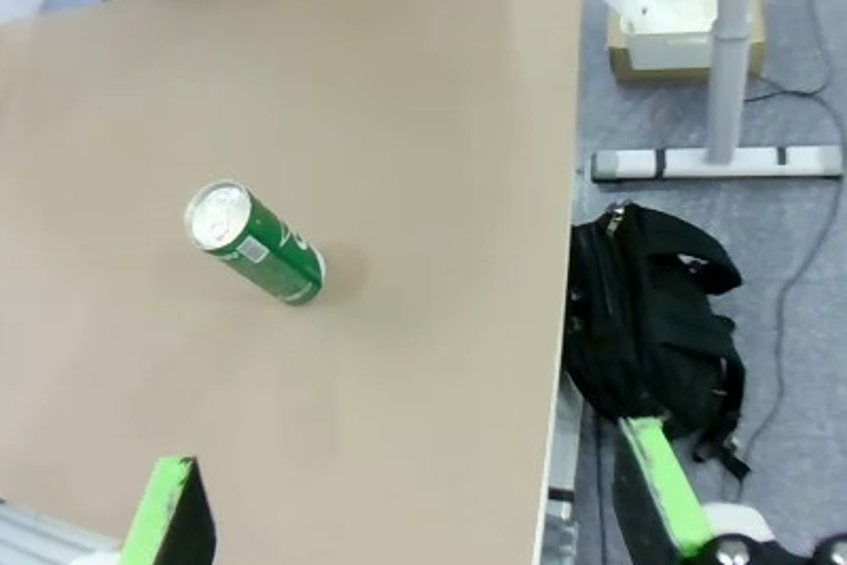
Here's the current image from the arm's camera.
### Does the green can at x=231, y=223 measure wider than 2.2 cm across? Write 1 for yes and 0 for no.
1

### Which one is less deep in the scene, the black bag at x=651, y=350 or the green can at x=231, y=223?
green can

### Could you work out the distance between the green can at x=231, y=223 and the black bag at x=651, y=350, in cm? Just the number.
72.8

